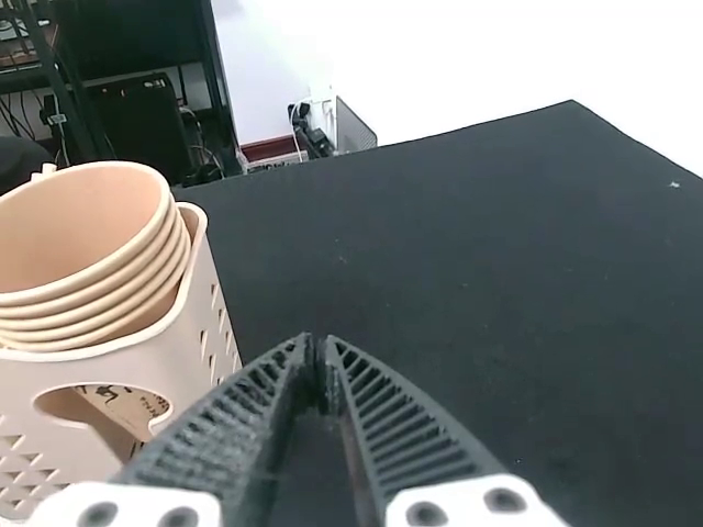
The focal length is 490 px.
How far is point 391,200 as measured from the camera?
0.473 metres

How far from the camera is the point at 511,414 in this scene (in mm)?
309

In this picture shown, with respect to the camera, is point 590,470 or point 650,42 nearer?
point 590,470

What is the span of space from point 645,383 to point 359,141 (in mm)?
990

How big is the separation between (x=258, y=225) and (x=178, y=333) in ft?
0.925

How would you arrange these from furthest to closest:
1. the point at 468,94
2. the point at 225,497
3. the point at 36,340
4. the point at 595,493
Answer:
the point at 468,94 > the point at 595,493 > the point at 36,340 > the point at 225,497

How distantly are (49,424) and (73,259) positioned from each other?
6.8cm

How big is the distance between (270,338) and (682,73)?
0.472 metres

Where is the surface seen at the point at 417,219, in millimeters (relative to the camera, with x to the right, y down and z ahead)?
(50, -41, 450)

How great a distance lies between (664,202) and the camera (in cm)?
45.2

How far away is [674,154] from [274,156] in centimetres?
142.6

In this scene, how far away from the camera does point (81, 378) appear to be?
0.177 metres

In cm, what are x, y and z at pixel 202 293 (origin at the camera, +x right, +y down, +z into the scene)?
(-6.6, 1.2, 20.5)

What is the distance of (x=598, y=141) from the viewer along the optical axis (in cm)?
53.1

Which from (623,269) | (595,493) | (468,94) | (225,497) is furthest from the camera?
(468,94)

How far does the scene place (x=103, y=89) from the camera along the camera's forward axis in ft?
4.756

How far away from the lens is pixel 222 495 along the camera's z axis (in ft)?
0.257

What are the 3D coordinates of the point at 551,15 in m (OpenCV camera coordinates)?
(0.234, -0.307, 0.616)

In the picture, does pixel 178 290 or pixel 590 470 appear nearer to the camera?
pixel 178 290

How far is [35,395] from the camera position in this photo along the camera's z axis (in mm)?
185

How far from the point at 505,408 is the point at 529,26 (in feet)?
1.780

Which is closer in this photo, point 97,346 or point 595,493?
point 97,346

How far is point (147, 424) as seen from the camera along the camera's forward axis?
0.712 ft
